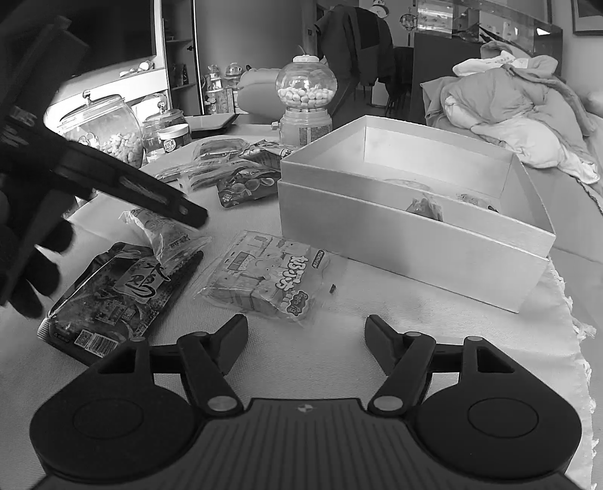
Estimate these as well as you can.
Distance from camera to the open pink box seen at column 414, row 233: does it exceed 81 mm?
yes
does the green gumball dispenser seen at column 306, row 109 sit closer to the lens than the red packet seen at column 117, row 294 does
no
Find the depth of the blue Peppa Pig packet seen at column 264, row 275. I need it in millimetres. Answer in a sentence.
The blue Peppa Pig packet seen at column 264, row 275 has a depth from the camera of 176 mm.
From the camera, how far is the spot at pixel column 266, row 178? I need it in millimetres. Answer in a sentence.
Along the camera's viewing axis, the spot at pixel column 266, row 178 is 291 mm out.
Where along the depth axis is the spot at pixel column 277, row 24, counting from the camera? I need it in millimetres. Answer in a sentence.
The camera sees the spot at pixel column 277, row 24 at a depth of 3159 mm.
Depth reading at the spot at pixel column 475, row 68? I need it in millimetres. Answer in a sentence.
The depth of the spot at pixel column 475, row 68 is 872 mm.
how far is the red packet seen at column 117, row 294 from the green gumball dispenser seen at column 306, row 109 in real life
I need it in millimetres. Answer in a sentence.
The green gumball dispenser seen at column 306, row 109 and the red packet seen at column 117, row 294 are 326 mm apart.
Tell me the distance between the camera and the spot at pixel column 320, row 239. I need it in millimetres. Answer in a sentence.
The distance between the lens and the spot at pixel column 320, row 239 is 214 mm.
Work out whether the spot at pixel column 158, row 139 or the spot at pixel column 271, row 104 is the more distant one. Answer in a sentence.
From the camera's viewpoint, the farther of the spot at pixel column 158, row 139 and the spot at pixel column 271, row 104 is the spot at pixel column 271, row 104.
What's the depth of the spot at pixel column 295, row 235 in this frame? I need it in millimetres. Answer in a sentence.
Looking through the camera, the spot at pixel column 295, row 235 is about 223 mm away.
